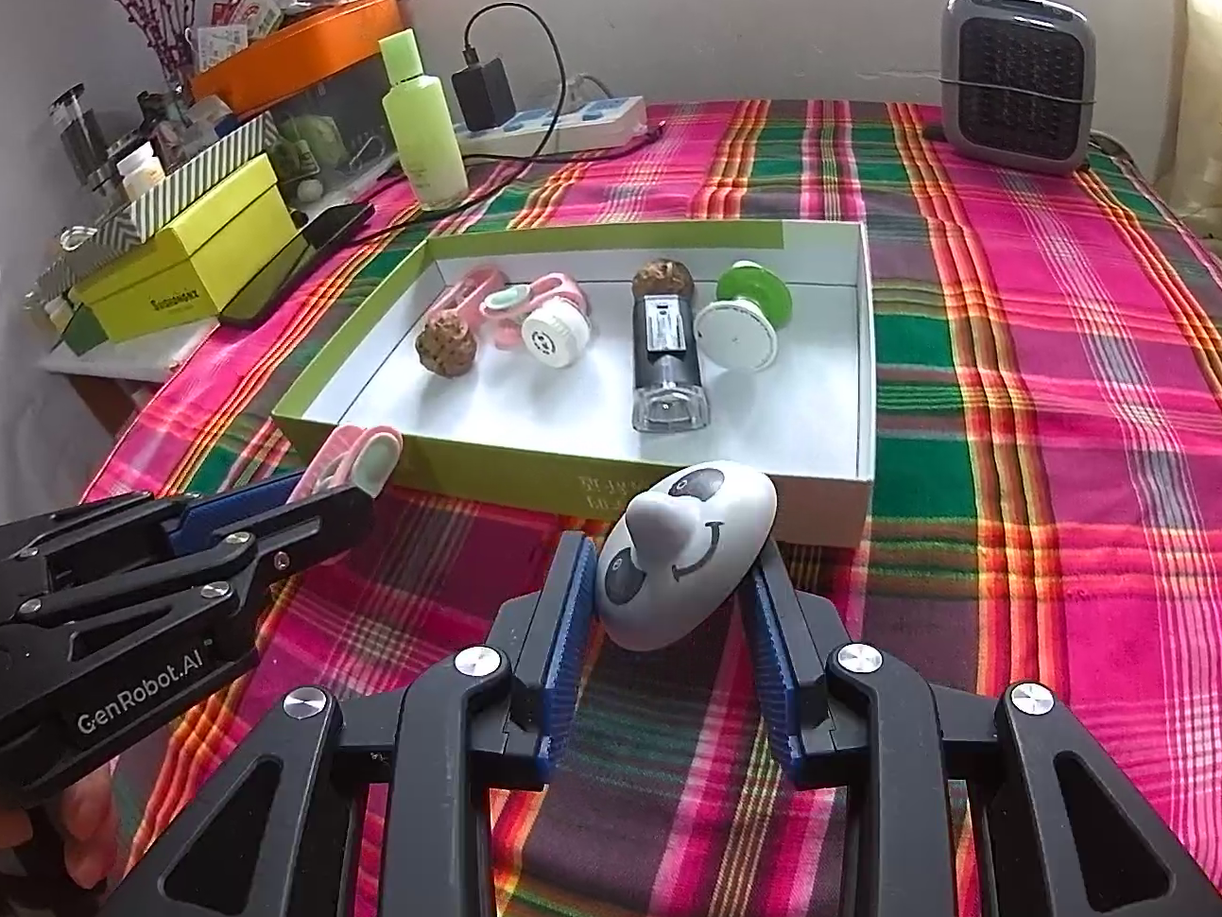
Which would be the incorrect pick if the instruction was 'take the one on the right in this view', the grey heater or the white panda-face toy?
The white panda-face toy.
Is the arm more likely to bump nearby things while moving the white panda-face toy than while moving the grey heater?
No.
Which way does the grey heater slide in the picture if it's pulled away from the white panda-face toy, left or right?
Right.
If the white panda-face toy and the grey heater were each laid flat in a case, which would need the shorter case, the white panda-face toy or the grey heater?
The white panda-face toy.
To bring the camera into contact with one of the grey heater or the white panda-face toy, which needs less travel?
The white panda-face toy.
If you set aside whichever of the white panda-face toy and the grey heater is farther from the camera, is the white panda-face toy what remains?
Yes.
